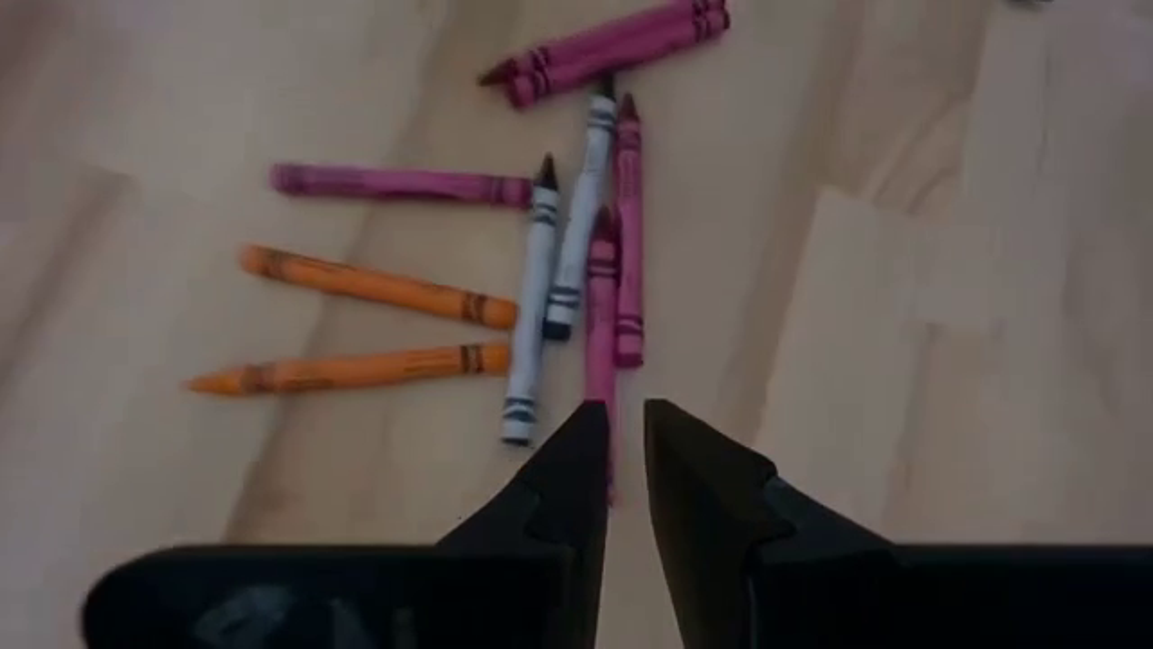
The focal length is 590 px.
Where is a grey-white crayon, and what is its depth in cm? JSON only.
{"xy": [546, 199], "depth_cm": 18.2}
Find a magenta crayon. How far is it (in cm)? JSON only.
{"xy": [298, 179], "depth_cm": 17.9}
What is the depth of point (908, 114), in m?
0.208
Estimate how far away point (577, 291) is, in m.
0.180
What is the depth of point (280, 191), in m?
0.181
